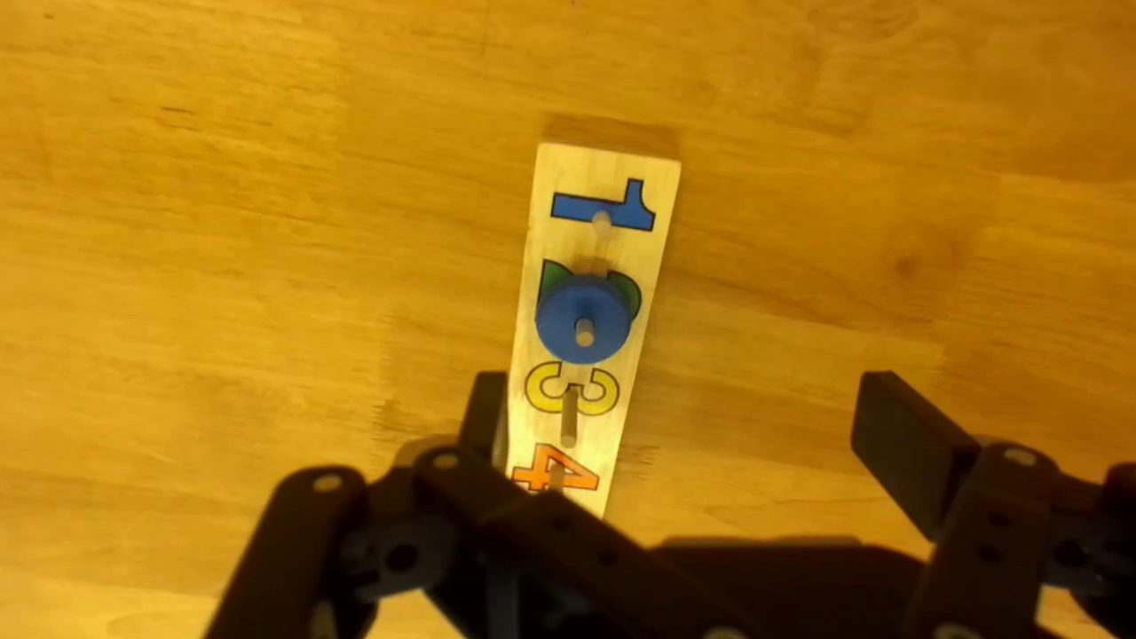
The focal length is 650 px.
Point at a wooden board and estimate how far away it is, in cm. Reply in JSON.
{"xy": [593, 174], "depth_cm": 24.6}
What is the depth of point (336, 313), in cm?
28.1
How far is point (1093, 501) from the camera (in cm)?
11.2
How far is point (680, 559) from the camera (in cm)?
9.7
